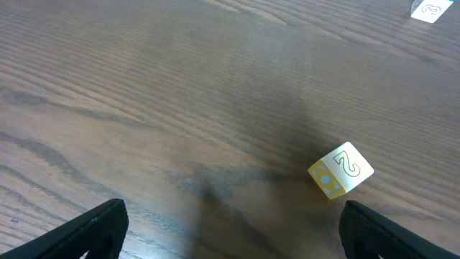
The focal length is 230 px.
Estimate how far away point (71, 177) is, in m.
0.190
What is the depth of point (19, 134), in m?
0.204
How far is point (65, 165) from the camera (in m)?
0.194
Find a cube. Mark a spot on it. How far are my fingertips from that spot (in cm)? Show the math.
Where the fingertips would meet: pixel (229, 212), depth ≈ 9.5 cm
Cube: pixel (342, 169), depth ≈ 17.1 cm
Ahead = object depth − fingertip depth = 17.1 − 9.5 = 7.6 cm
Right of the fingertips ≈ 8.3 cm
Down from the fingertips ≈ -0.4 cm
Straight-line distance = √(ahead² + right² + down²) = √(7.6² + 8.3² + (-0.4)²) = 11.3 cm
